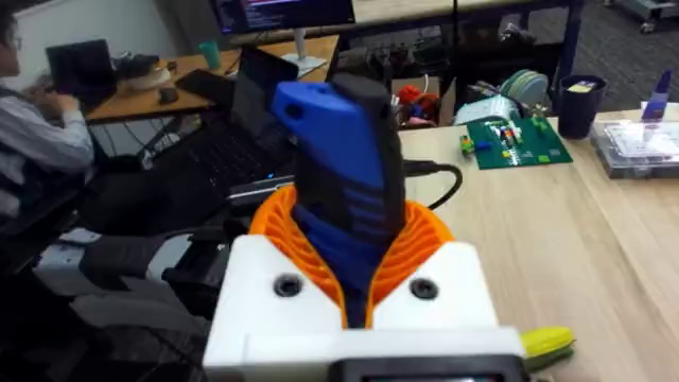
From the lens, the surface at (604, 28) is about 3498 millimeters away.
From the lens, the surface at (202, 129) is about 1015 millimeters away.
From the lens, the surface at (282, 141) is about 846 millimeters away.
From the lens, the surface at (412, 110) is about 1070 millimeters away.
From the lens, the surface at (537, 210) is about 619 millimeters away.
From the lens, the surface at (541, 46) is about 2096 millimeters away.
